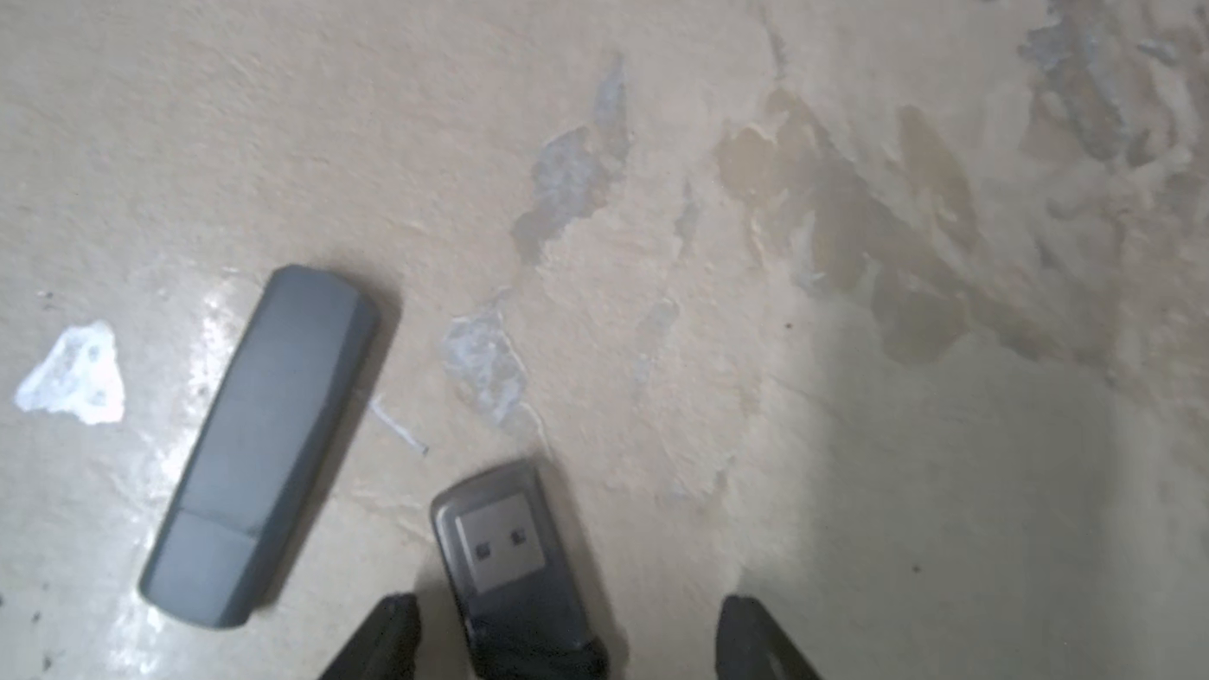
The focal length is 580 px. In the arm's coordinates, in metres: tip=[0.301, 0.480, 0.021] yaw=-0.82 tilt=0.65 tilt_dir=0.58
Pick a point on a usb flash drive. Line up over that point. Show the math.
Usb flash drive: at (513, 562)
Going straight down, the gripper lands at: (573, 635)
Error right in the picture ≈ -0.010 m
Error up in the picture ≈ 0.010 m
Picture right, in the arm's axes = (cos(yaw), sin(yaw)) = (cos(-0.82), sin(-0.82)) = (0.682, -0.731)
Picture up, in the arm's axes = (-sin(yaw), cos(yaw)) = (0.731, 0.682)
Move = error right * picture right + error up * picture up = -0.010 * (0.682, -0.731) + 0.010 * (0.731, 0.682) = (0.000, 0.014) m
New position = tip + move = (0.301, 0.480) + (0.000, 0.014) = (0.301, 0.494) m
Distance to move = sqrt(0.000^2 + 0.014^2) = 0.014 m
Lined up already (within 0.02 m)? 0.014 < 0.02, so yes
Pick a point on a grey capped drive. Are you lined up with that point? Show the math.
Grey capped drive: at (265, 436)
Going straight down, the gripper lands at: (573, 635)
Error right in the picture ≈ -0.051 m
Error up in the picture ≈ 0.029 m
Picture right, in the arm's axes = (cos(yaw), sin(yaw)) = (cos(-0.82), sin(-0.82)) = (0.682, -0.731)
Picture up, in the arm's axes = (-sin(yaw), cos(yaw)) = (0.731, 0.682)
Move = error right * picture right + error up * picture up = -0.051 * (0.682, -0.731) + 0.029 * (0.731, 0.682) = (-0.014, 0.057) m
New position = tip + move = (0.301, 0.480) + (-0.014, 0.057) = (0.287, 0.537) m
Distance to move = sqrt((-0.014)^2 + 0.057^2) = 0.059 m
Lined up (within 0.02 m)? 0.059 >= 0.02, so no
